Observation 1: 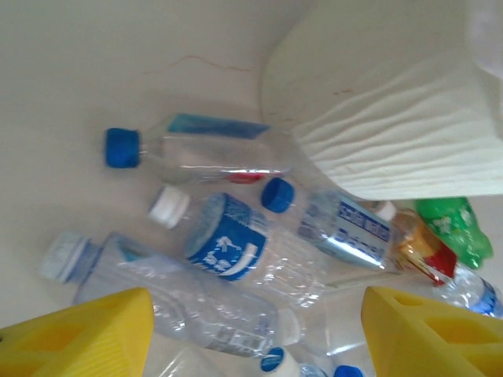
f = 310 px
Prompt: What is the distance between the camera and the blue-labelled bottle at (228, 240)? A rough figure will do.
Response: The blue-labelled bottle at (228, 240) sits about 23 centimetres away.

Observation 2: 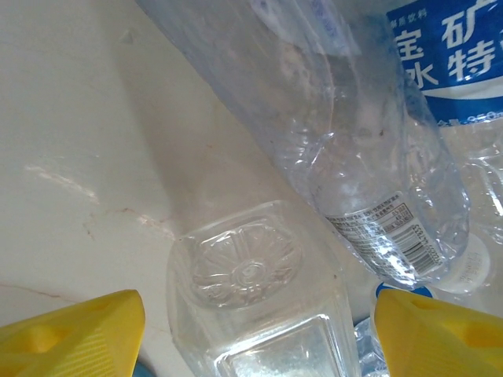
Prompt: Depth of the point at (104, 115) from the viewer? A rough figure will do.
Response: Close to 11 centimetres.

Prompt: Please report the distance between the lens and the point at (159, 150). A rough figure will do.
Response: I'd estimate 12 centimetres.

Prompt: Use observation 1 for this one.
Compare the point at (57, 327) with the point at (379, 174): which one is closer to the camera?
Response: The point at (57, 327), I think.

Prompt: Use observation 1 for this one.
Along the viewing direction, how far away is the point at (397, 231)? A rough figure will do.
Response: Roughly 34 centimetres.

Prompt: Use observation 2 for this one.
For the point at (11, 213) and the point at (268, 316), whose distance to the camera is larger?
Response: The point at (268, 316) is more distant.

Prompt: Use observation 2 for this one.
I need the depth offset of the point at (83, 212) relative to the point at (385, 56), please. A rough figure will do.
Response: Around 3 centimetres deeper.

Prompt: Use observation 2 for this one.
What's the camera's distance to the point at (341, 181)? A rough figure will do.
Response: It's about 9 centimetres away.

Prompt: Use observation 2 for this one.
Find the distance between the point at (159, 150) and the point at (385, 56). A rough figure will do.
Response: ~9 centimetres

